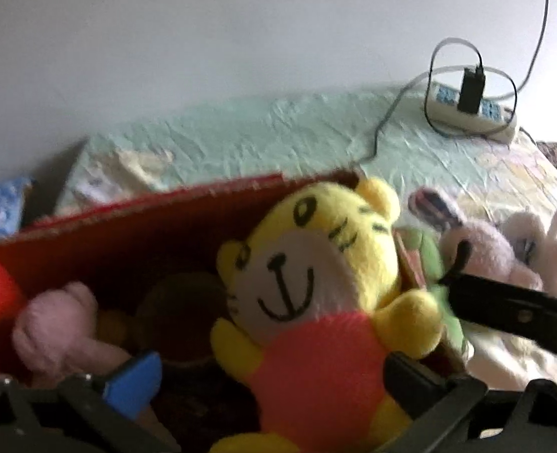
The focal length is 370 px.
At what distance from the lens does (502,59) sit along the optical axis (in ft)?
2.023

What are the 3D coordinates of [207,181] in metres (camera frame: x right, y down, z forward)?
(-0.089, -0.058, 0.463)

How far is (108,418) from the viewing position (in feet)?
0.226

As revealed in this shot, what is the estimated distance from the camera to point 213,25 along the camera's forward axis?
518mm

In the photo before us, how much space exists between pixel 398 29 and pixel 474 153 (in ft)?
0.844

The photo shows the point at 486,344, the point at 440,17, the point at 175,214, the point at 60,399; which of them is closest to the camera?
the point at 60,399

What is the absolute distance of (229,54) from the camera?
0.557m

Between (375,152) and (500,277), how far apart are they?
0.930ft

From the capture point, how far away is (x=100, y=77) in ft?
1.741

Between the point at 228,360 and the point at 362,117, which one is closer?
the point at 228,360

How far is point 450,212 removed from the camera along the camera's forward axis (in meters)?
0.277

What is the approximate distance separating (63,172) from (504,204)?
2.425 ft

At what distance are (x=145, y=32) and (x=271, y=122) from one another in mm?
252

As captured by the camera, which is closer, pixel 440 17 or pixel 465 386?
pixel 465 386

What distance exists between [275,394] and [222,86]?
53.7cm

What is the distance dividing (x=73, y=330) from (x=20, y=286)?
97 millimetres

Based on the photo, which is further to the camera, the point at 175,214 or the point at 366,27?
the point at 366,27

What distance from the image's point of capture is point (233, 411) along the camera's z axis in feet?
0.716

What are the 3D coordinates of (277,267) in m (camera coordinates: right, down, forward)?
(-0.001, 0.022, 0.204)

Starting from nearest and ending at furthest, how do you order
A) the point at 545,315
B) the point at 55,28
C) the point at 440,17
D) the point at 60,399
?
the point at 60,399, the point at 545,315, the point at 55,28, the point at 440,17

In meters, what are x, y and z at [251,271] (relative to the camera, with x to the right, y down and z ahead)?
(-0.015, 0.026, 0.214)

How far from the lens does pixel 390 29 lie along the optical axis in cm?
56.3

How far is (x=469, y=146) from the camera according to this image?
0.513m
